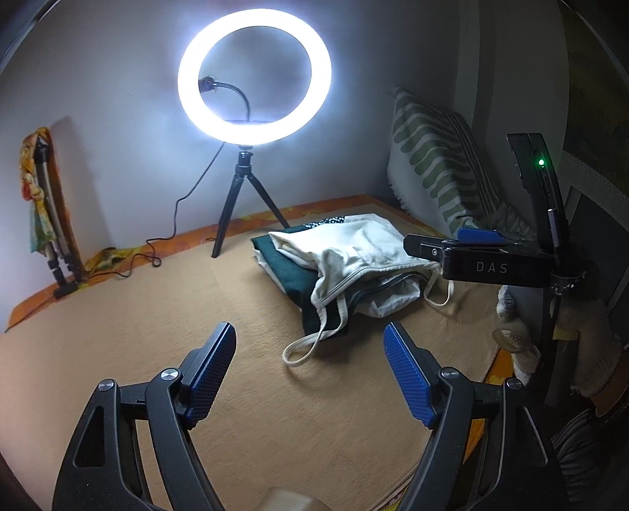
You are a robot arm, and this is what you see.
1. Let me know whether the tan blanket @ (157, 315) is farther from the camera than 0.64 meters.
nope
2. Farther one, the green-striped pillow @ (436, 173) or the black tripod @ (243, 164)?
the green-striped pillow
